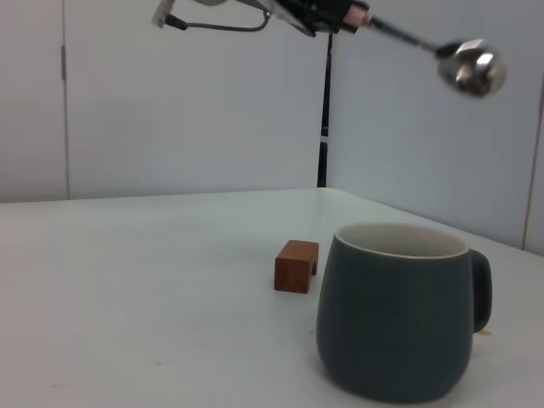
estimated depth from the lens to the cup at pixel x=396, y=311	12.3 in
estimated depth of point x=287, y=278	19.4 in
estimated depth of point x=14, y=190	31.7 in
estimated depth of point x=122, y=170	33.8 in
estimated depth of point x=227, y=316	17.4 in
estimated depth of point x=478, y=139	28.2 in
